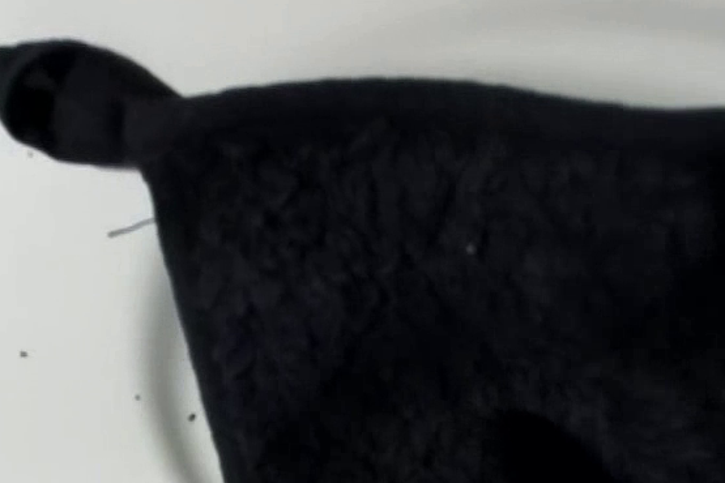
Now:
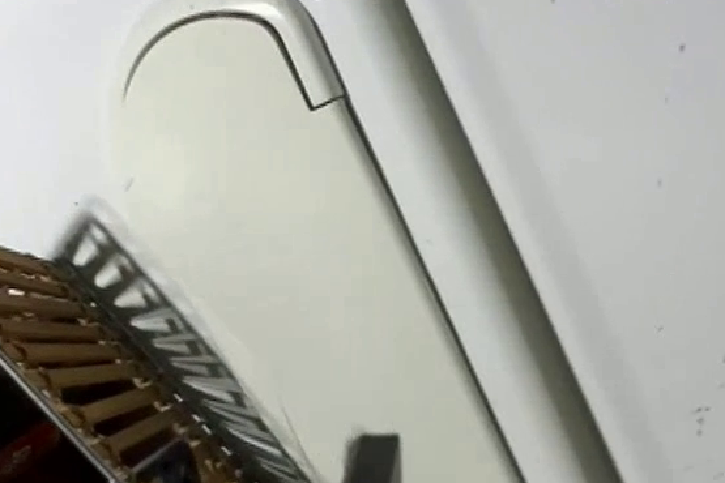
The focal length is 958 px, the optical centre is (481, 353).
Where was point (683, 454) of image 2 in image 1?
out of view
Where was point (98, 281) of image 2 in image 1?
out of view
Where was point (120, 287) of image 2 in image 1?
out of view
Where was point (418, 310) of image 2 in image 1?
out of view
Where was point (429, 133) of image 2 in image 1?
out of view
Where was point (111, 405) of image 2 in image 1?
out of view
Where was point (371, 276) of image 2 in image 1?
out of view
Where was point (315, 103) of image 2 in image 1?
out of view
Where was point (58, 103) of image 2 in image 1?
out of view
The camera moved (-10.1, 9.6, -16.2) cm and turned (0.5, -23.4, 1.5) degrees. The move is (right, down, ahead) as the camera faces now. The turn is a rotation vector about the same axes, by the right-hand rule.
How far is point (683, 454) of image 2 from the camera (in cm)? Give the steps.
Same point in image 1: out of view, so can't triangulate
Depth ≈ 42.2 cm
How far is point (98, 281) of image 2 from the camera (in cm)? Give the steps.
Same point in image 1: out of view, so can't triangulate
Depth ≈ 50.4 cm
